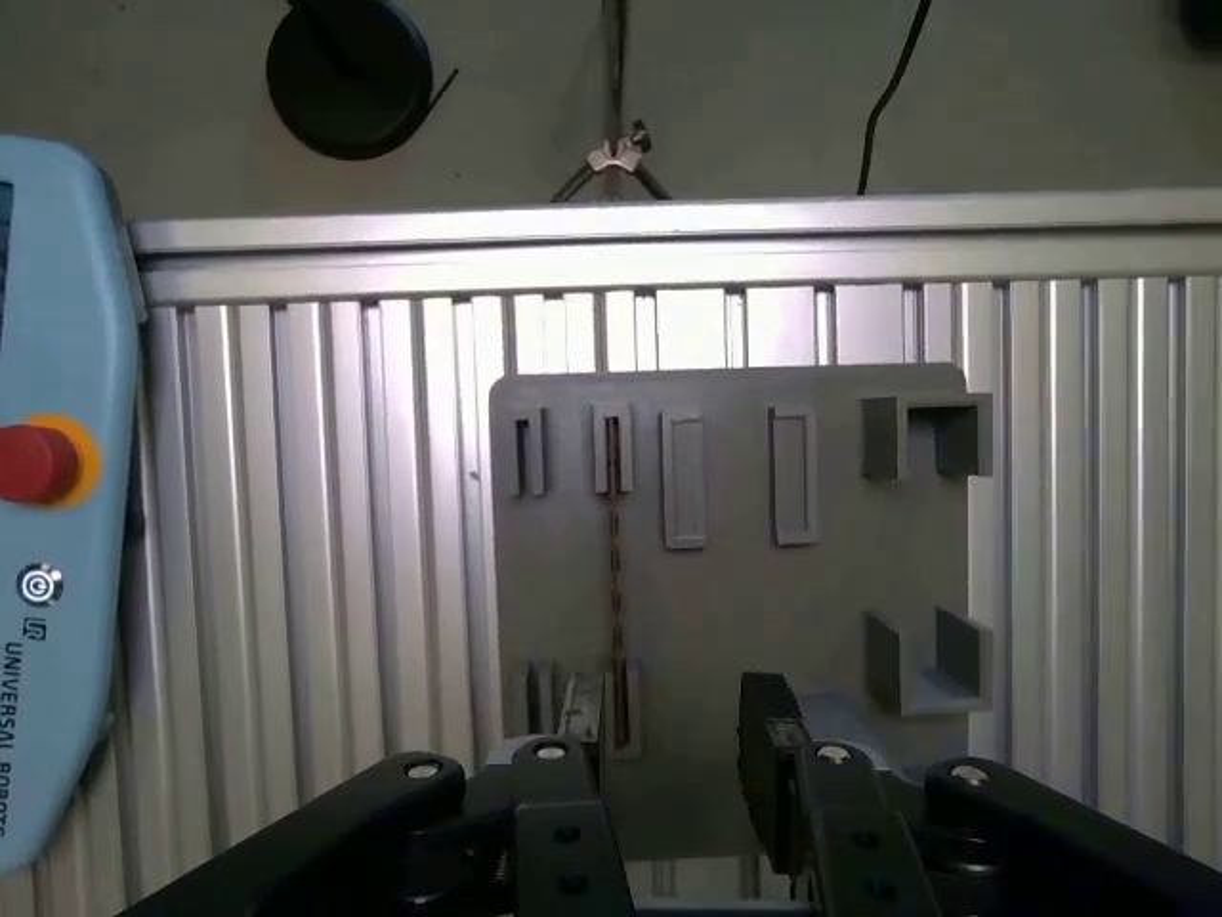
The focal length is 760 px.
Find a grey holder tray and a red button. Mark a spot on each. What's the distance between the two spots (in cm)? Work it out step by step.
Grey holder tray: pixel (795, 497), depth ≈ 31.9 cm
Red button: pixel (41, 467), depth ≈ 27.5 cm
Offset across the image ≈ 28.8 cm
Depth offset = 31.9 − 27.5 = 4.4 cm
Distance = √(offset across the image² + depth offset²) = √(28.8² + 4.4²) = 29.1 cm
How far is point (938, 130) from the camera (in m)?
1.10
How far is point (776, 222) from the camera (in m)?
0.33
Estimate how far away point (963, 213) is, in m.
0.33
